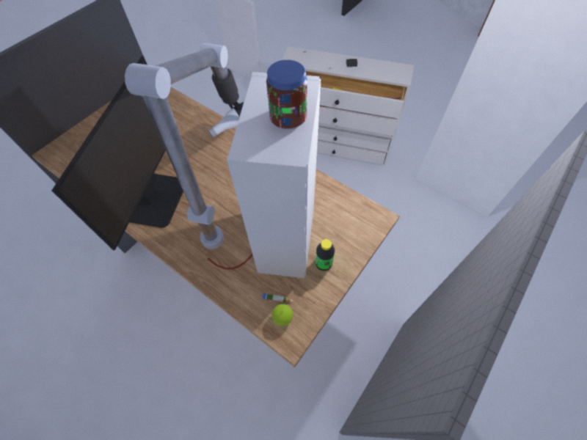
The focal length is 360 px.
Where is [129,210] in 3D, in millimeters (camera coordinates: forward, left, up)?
(1148, 528, 30)

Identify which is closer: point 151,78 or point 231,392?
point 151,78

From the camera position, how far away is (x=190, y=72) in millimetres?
833

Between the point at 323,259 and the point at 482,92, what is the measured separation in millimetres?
1293

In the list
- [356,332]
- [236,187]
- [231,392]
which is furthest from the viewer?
[356,332]

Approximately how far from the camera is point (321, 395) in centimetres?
178.7

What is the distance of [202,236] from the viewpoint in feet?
3.923

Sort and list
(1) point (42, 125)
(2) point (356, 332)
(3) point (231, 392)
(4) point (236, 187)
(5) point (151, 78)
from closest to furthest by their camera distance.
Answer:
(5) point (151, 78) < (4) point (236, 187) < (1) point (42, 125) < (3) point (231, 392) < (2) point (356, 332)

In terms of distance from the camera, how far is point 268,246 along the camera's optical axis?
3.227ft

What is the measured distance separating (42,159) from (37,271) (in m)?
1.070

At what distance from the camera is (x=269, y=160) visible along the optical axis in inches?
26.70

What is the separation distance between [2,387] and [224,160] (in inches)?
66.86

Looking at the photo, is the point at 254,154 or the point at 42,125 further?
the point at 42,125

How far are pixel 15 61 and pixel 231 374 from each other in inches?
63.59

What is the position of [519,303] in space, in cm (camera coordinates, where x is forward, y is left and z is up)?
(53.0, -33.6, -12.4)

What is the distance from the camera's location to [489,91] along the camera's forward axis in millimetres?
1715

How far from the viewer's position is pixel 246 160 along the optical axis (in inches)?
26.75

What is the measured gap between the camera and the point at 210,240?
1.187m

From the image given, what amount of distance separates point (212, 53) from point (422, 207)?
1787mm

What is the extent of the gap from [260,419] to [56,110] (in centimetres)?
164.9

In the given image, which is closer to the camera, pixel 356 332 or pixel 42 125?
pixel 42 125

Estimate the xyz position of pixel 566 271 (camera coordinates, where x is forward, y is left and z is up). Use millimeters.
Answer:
(2098, -1609, -305)

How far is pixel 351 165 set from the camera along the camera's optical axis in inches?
100.00
